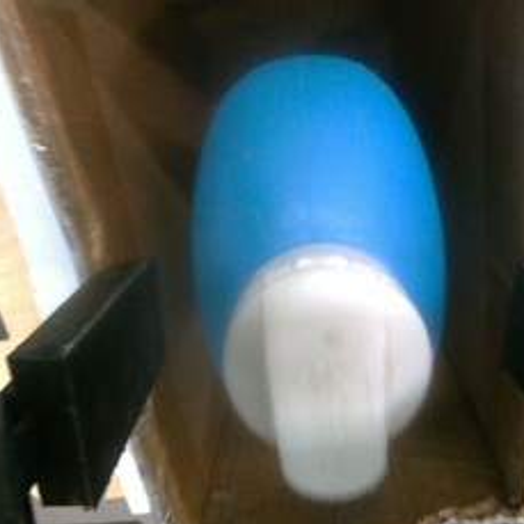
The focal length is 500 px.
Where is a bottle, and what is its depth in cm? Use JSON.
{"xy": [319, 239], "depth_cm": 8.6}
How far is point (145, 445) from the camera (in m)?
0.120
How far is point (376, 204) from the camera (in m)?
0.092
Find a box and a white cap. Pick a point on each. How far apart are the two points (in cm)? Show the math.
Box: at (124, 67), depth ≈ 13.5 cm
White cap: at (328, 346), depth ≈ 7.0 cm
Offset in the image plane ≈ 8.3 cm
Depth offset = 13.5 − 7.0 = 6.5 cm
Straight-line distance = √(offset in the image plane² + depth offset²) = √(8.3² + 6.5²) = 10.5 cm
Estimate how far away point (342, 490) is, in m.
0.074
